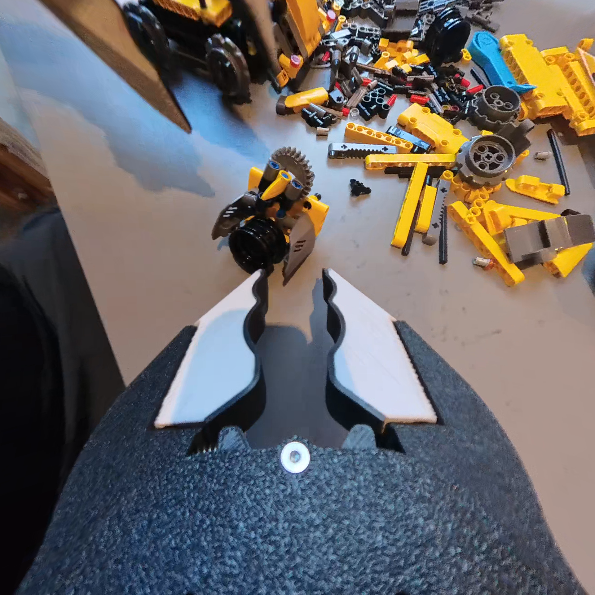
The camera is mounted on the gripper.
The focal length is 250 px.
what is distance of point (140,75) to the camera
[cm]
10.8 cm

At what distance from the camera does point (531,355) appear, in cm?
15.9 cm

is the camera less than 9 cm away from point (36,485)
Nope

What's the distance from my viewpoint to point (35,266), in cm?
26.6 cm

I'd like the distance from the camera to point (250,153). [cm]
20.3 cm

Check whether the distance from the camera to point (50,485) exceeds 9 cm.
Yep

